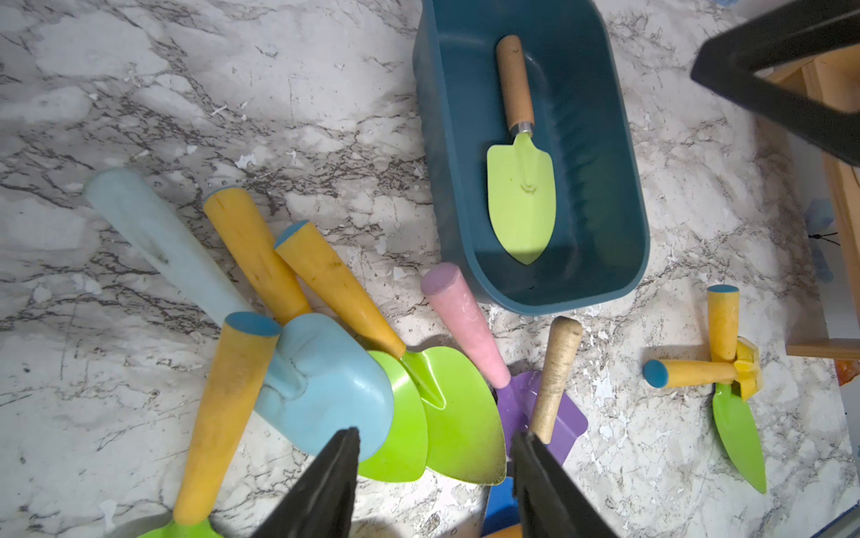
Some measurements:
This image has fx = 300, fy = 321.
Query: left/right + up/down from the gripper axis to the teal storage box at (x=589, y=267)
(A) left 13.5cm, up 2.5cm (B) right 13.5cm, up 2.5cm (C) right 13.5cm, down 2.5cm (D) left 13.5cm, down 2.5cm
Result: C
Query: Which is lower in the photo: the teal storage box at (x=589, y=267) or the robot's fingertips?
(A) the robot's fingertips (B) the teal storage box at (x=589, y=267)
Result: A
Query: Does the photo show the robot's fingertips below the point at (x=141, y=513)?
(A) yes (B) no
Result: B
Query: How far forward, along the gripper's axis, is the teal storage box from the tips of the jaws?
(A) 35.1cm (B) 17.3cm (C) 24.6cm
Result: B
